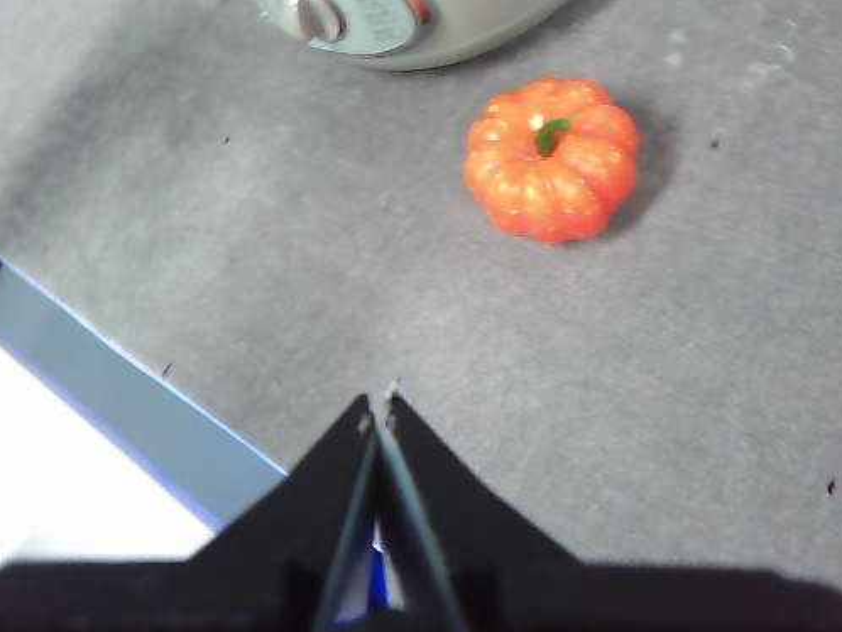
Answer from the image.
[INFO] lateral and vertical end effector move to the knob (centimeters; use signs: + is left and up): (4, 5)
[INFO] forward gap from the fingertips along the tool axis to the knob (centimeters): 30
